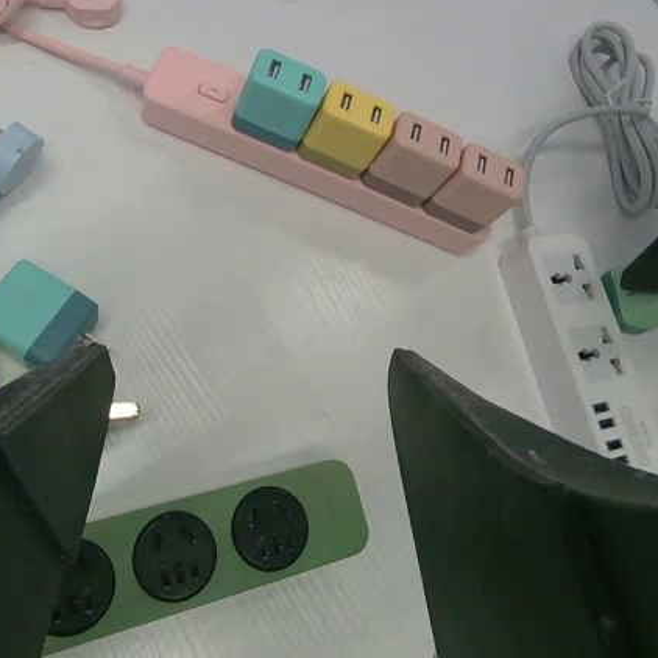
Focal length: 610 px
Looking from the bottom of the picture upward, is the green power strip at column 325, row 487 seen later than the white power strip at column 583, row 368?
no
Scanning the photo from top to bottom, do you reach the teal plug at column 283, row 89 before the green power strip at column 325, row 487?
yes
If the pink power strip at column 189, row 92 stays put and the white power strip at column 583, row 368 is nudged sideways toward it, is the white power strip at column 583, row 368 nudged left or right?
left
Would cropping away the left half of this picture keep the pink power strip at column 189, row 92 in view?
no
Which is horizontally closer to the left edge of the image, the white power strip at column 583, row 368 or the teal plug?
the teal plug
